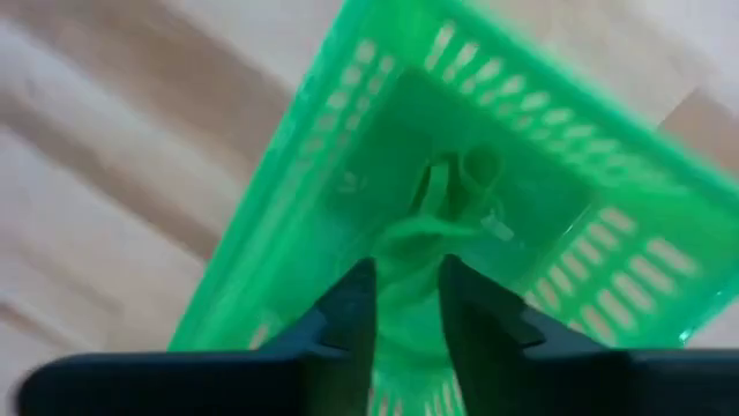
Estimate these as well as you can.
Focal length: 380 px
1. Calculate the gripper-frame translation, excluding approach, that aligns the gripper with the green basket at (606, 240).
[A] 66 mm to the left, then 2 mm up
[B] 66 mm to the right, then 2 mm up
[B] 66 mm to the right, then 2 mm up
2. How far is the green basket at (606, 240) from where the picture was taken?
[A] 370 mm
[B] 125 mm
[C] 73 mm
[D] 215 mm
[B] 125 mm
